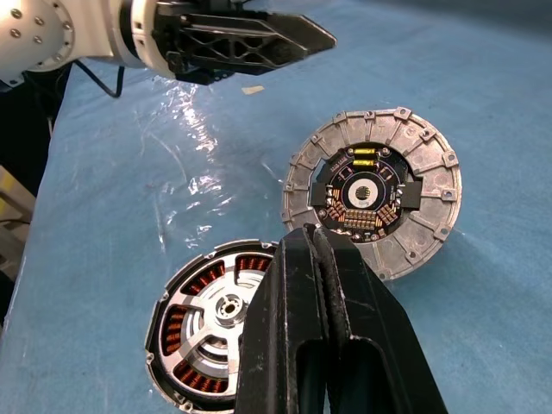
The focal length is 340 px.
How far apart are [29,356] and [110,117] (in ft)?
1.202

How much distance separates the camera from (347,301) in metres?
0.066

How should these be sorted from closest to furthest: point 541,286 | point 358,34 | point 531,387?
1. point 531,387
2. point 541,286
3. point 358,34

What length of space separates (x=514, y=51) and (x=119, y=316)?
44.4cm

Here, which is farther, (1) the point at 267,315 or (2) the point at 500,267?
(2) the point at 500,267

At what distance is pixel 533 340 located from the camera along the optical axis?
158mm

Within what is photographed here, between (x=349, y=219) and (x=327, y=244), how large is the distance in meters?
0.102

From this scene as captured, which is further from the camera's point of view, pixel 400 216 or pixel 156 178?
pixel 156 178

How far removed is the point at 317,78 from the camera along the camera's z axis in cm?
41.9

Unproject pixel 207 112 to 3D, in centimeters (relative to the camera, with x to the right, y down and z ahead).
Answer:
(-8.0, -12.0, 42.7)

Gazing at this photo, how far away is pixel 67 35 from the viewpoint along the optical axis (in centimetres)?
22.5

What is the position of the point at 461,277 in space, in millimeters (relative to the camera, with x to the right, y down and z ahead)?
(106, 39, 189)

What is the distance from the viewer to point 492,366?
155 mm

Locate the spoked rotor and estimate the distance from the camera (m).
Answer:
[226,307], 0.179 m

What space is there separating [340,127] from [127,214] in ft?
0.714

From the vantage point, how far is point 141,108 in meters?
0.494

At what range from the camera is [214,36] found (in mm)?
191

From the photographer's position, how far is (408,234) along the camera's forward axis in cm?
16.2
